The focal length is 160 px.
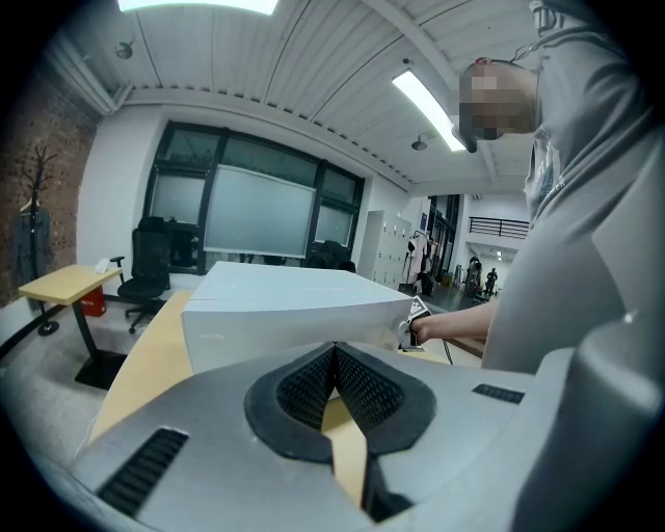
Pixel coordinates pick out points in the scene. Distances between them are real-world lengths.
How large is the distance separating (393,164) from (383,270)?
2204 millimetres

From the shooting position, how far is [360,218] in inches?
122.97

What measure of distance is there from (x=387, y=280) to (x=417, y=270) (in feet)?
4.038

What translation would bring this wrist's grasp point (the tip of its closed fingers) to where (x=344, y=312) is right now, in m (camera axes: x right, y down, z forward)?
(0.008, 0.027, 0.151)

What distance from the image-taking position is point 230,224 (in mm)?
2108

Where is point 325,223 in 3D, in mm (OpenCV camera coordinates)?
(-180, -797, 2956)

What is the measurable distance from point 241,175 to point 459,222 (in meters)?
8.250

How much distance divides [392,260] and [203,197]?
10.972 feet

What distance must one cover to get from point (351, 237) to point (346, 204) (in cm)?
69.4

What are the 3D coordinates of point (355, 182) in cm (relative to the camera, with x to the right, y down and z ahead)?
(45.0, -180.3, 316.3)

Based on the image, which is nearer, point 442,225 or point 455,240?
point 442,225

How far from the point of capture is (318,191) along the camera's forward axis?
268.8 cm

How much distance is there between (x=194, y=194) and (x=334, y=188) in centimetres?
242.5

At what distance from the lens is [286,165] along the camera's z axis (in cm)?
240.2

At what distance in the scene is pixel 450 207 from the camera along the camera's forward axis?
5662mm

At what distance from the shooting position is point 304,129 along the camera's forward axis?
1.932m

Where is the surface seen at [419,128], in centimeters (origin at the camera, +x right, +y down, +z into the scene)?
(117.6, -192.1, 162.4)

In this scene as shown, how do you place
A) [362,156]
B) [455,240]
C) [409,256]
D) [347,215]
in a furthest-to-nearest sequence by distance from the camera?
1. [455,240]
2. [409,256]
3. [347,215]
4. [362,156]

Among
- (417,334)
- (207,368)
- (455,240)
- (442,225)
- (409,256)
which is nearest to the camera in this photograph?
(207,368)

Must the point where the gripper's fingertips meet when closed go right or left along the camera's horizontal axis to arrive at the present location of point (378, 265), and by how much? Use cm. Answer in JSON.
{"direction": "right", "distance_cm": 78.5}

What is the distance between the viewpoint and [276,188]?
7.760 feet

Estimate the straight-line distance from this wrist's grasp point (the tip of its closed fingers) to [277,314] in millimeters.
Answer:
123

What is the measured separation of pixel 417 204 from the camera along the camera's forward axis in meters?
3.794

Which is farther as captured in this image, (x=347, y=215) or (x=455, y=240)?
(x=455, y=240)

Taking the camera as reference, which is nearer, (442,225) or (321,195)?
(321,195)

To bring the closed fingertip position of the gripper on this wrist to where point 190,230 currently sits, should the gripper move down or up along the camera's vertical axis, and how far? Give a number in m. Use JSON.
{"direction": "up", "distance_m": 0.557}

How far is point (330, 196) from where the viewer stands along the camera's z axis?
289.4cm
